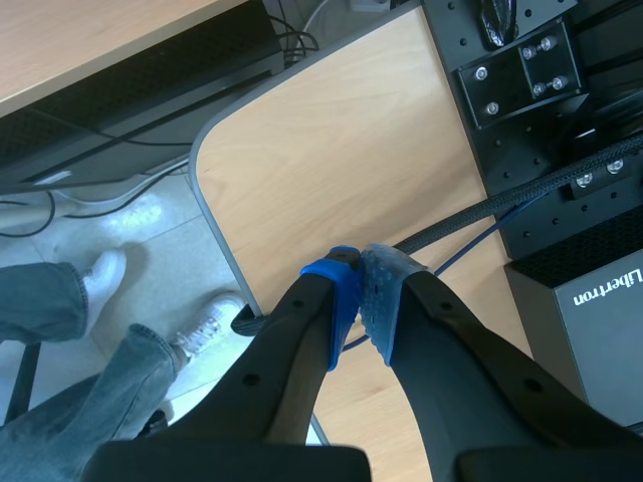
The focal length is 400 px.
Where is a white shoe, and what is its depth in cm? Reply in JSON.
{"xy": [101, 280], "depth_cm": 93.9}
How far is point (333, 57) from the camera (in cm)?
33.1
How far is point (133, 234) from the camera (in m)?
1.046
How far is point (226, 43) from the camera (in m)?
0.467
